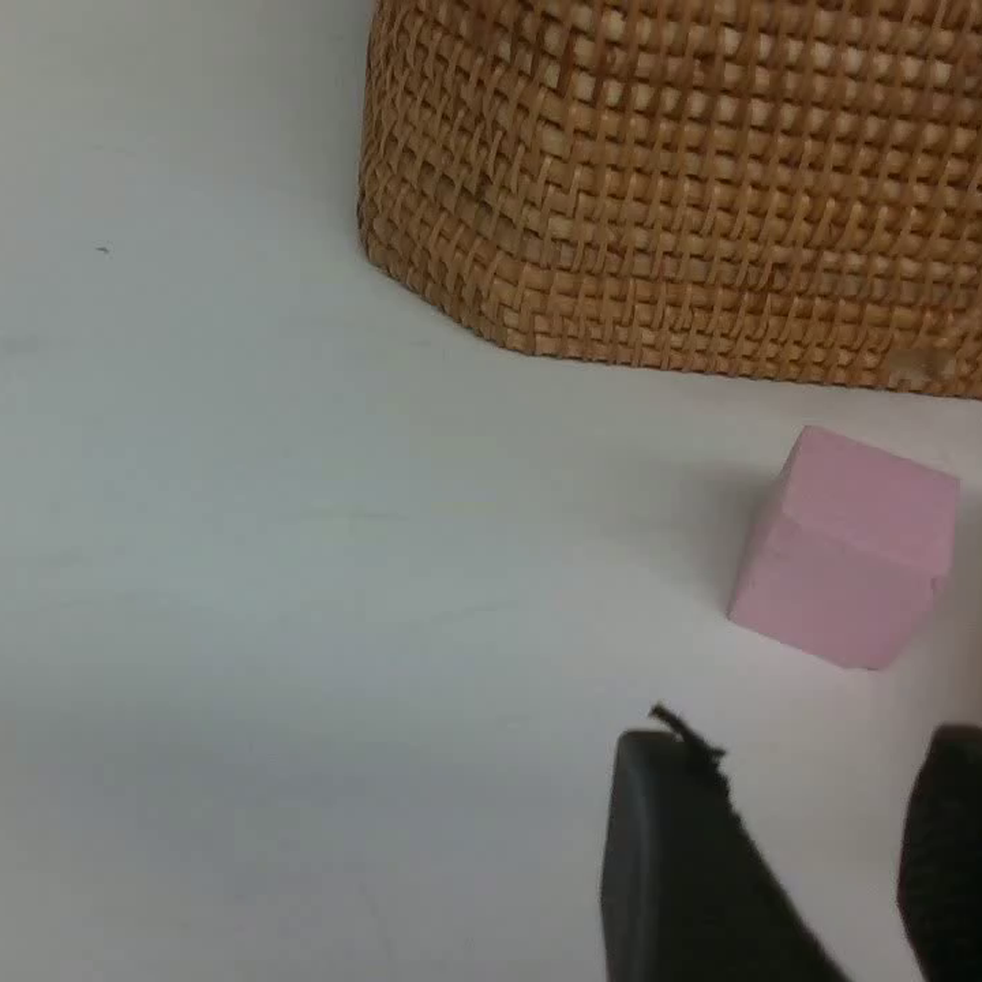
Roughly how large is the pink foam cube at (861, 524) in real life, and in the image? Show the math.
Real span: about 4.6 cm
Edges: (811, 652), (890, 453)
Apparent span = sqrt((890 - 811)^2 + (652 - 453)^2) = 214 px
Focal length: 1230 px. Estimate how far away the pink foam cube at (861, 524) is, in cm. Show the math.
Depth = focal length * real span / apparent span = 1230 * 4.6 / 214 = 26.4 cm
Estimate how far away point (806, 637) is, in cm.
26.9
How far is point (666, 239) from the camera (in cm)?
30.8
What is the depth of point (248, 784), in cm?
23.1
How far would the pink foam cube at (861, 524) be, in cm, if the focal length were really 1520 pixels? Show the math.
Depth = focal length * real span / apparent span = 1520 * 4.6 / 214 = 32.7 cm
